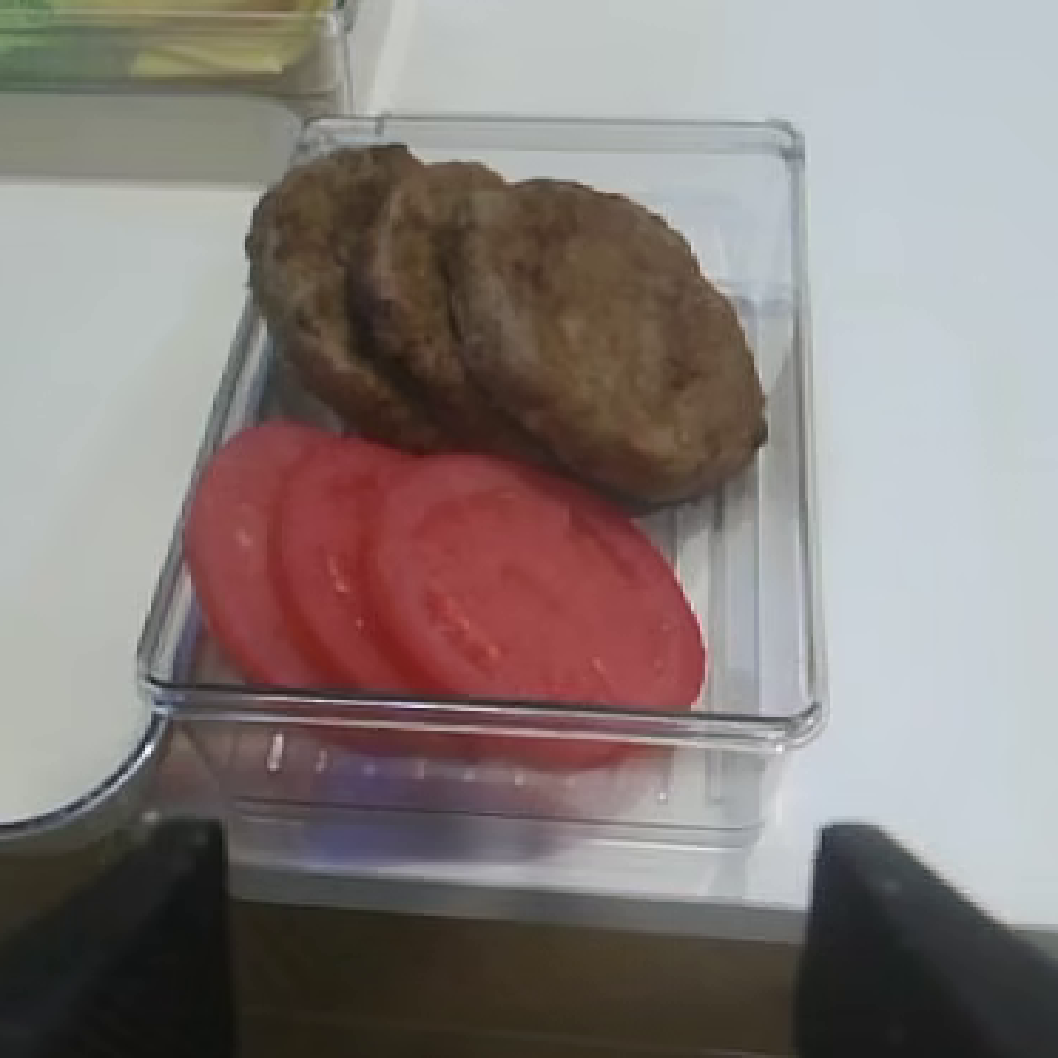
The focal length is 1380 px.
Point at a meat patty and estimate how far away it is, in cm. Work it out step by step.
Pixel: (592, 325)
Edge pixels: (468, 199), (738, 469)
Size in the image = sqrt((738 - 468)**2 + (469 - 199)**2) = 382 px
Actual size ~ 8.9 cm
Distance from the camera = focal length * actual size / size in the image = 1380 * 8.9 / 382 = 32.2 cm
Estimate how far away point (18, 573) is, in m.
0.343
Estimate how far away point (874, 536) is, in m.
0.346
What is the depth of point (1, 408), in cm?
37.7
